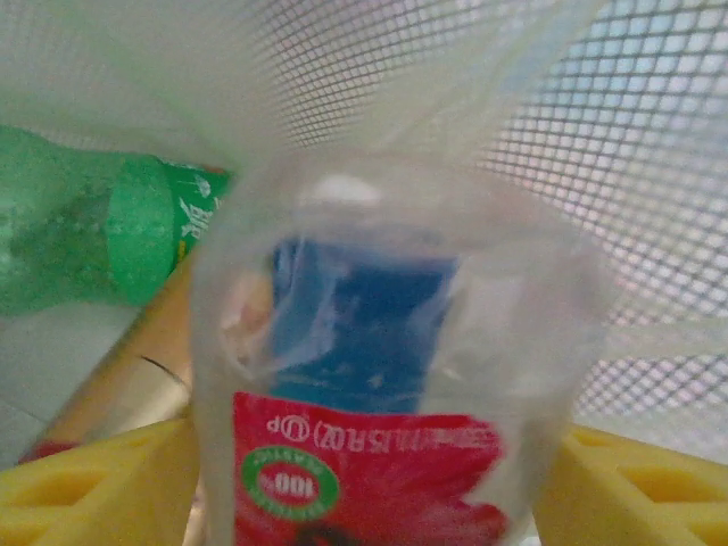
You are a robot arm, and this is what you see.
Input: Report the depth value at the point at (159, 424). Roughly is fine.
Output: It's roughly 9 cm from the lens.
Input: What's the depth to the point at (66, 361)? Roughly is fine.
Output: It's roughly 23 cm from the lens.
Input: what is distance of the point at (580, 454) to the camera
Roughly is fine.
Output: Roughly 7 cm from the viewpoint.
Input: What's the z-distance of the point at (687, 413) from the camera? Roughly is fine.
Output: Looks like 23 cm.
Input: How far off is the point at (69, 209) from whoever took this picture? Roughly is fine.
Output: It's 15 cm away.
